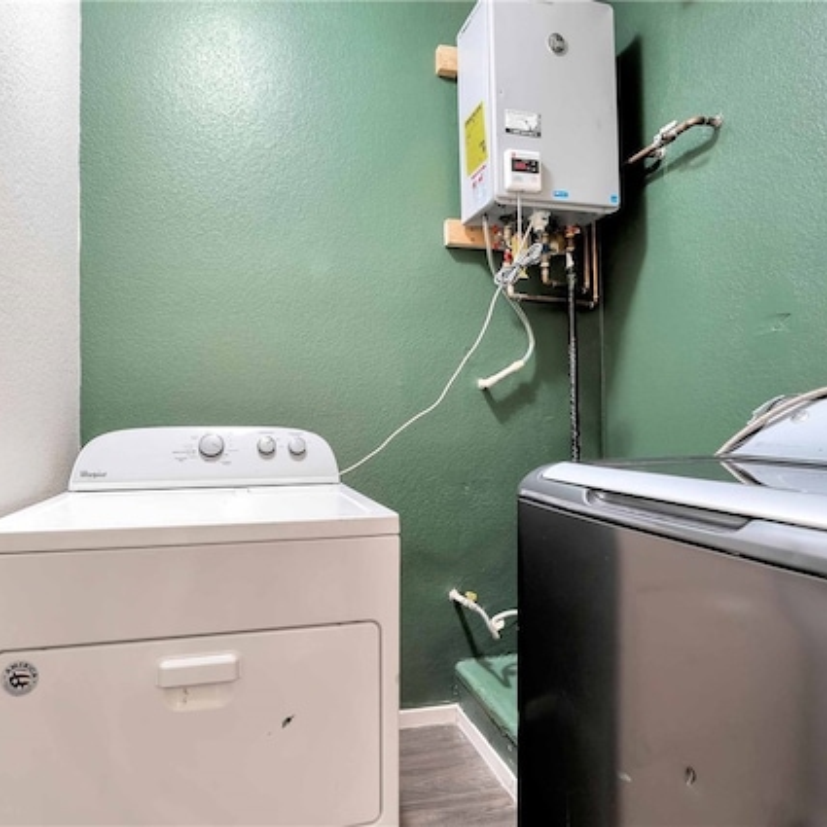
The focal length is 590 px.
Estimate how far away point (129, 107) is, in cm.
151.6
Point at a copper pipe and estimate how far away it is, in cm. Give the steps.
Location: (672, 135)
Endpoints: (627, 160), (719, 115)
Size in pixels = sqrt((719 - 627)^2 + (160 - 115)^2) = 102 px
True size: about 24.1 cm
Distance = focal length * true size / size in pixels = 590 * 24.1 / 102 = 139.4 cm
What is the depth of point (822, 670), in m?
0.63
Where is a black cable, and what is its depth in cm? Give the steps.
Location: (573, 364)
Endpoints: (571, 261), (575, 460)
Size in pixels = sqrt((575 - 571)^2 + (460 - 261)^2) = 199 px
True size: about 54.9 cm
Distance = focal length * true size / size in pixels = 590 * 54.9 / 199 = 162.8 cm
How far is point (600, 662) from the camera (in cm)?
83.8
